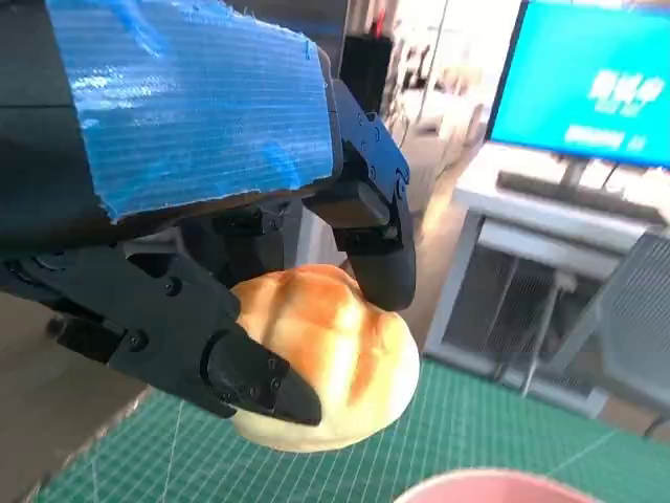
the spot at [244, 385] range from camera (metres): 0.09
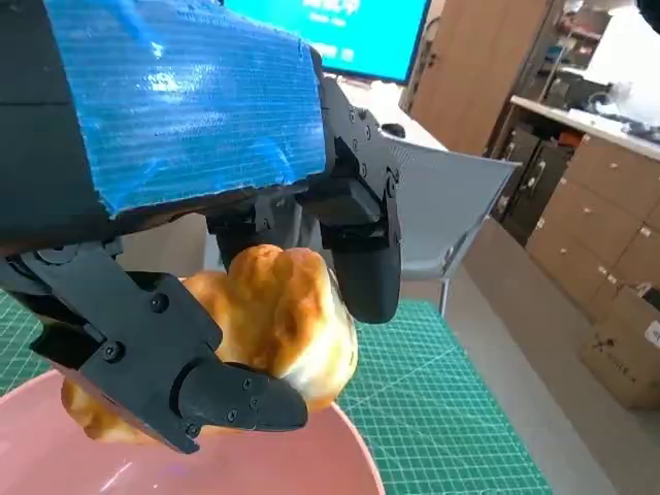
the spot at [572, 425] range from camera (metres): 1.38
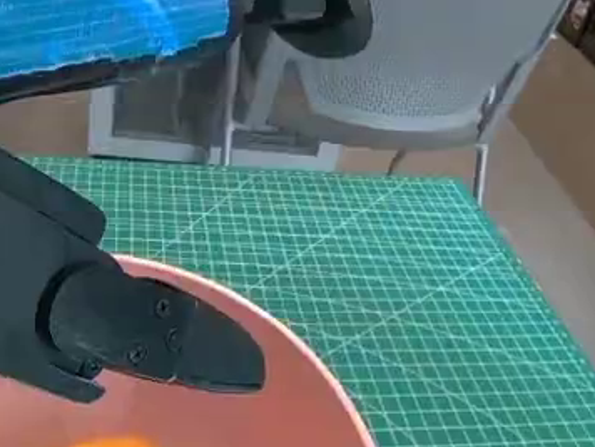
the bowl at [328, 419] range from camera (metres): 0.22
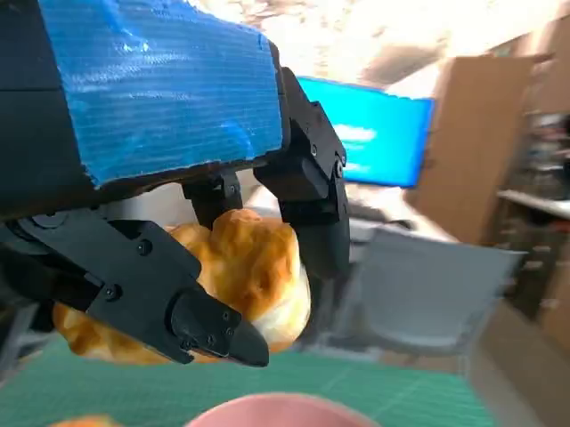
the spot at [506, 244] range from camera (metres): 2.90
